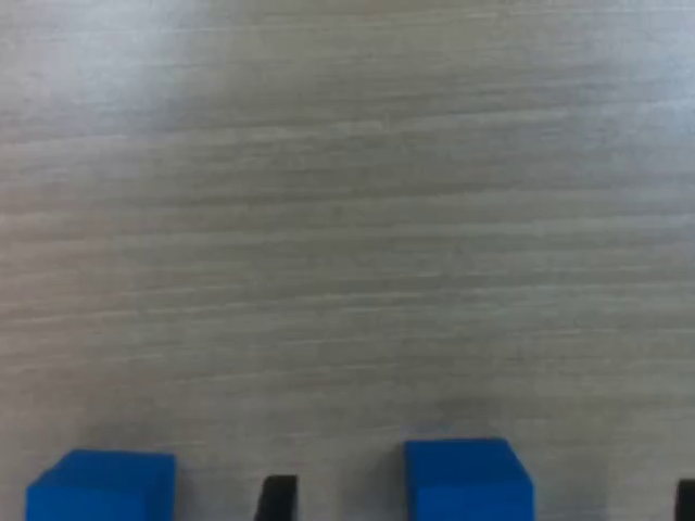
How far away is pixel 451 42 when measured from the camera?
15.9 centimetres

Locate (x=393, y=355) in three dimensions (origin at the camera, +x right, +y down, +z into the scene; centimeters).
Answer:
(1.2, 2.3, 16.6)

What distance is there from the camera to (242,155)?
0.161 metres

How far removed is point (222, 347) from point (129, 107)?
0.203 feet

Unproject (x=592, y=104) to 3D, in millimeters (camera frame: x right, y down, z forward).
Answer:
(59, -38, 161)

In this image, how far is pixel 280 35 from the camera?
15.8 centimetres

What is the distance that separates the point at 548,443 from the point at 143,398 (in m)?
0.102

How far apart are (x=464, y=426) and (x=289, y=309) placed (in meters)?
0.053

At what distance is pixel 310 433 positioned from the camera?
0.168m

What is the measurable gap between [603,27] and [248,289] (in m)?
0.106

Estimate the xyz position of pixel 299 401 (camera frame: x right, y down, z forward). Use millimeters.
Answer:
(-12, 35, 167)

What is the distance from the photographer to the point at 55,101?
0.159 metres

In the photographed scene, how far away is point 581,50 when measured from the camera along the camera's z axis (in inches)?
6.27

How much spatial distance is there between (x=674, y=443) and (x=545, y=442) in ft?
0.107

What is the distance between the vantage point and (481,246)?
0.537ft

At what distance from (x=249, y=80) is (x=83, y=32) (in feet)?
0.131

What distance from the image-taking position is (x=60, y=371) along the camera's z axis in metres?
0.165

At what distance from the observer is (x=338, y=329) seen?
16.5cm
